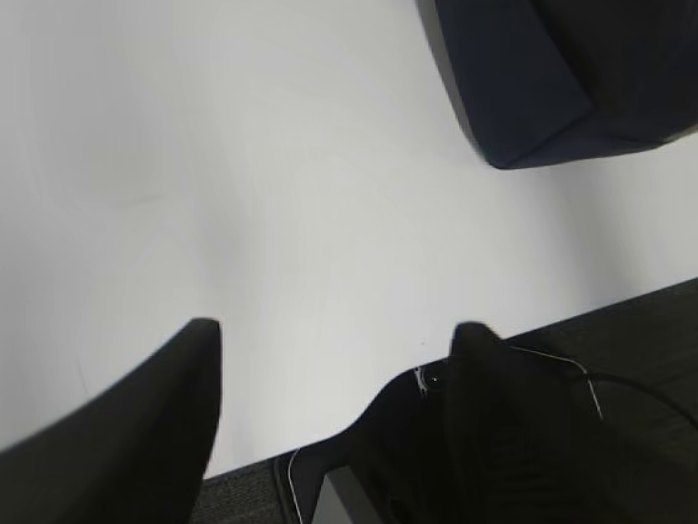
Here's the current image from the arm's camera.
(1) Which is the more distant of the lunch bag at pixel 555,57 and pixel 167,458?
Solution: The lunch bag at pixel 555,57 is farther.
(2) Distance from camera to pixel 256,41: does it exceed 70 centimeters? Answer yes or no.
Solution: no
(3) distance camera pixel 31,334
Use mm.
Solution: Depth: 381 millimeters.
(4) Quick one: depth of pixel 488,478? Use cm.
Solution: Maybe 10.0 centimeters.
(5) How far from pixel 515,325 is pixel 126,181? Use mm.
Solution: That's roughly 272 millimeters.
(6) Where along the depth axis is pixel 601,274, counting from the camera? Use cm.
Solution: 41.9 centimeters from the camera.
